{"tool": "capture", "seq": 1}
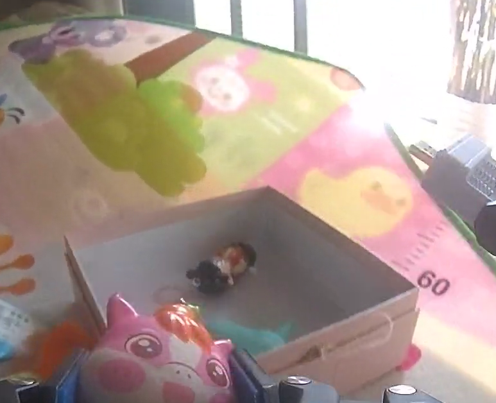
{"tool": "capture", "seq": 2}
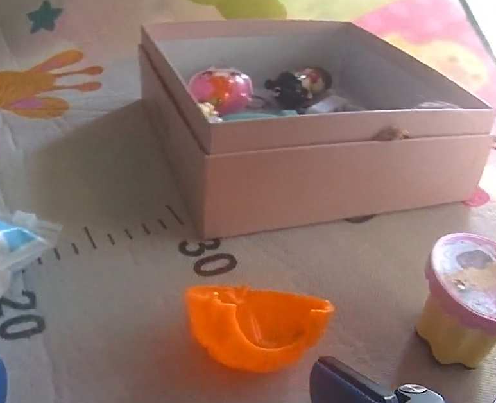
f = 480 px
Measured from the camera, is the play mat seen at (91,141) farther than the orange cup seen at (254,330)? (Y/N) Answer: Y
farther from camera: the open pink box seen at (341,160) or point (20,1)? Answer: Point (20,1)
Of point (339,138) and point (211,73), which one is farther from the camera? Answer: Point (211,73)
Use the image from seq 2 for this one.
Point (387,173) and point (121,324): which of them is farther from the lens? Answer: Point (387,173)
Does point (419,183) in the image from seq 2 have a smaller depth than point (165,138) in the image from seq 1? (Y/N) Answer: Y
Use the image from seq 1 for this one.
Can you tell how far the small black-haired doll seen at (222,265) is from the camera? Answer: 407mm
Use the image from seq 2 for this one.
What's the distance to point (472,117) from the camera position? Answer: 279mm
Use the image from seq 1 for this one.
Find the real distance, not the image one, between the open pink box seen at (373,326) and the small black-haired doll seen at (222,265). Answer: 156mm
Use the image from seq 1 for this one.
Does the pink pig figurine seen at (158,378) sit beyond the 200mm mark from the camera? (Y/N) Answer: N
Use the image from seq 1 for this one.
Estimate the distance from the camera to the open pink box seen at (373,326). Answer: 292mm
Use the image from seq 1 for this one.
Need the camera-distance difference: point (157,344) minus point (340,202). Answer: -407mm
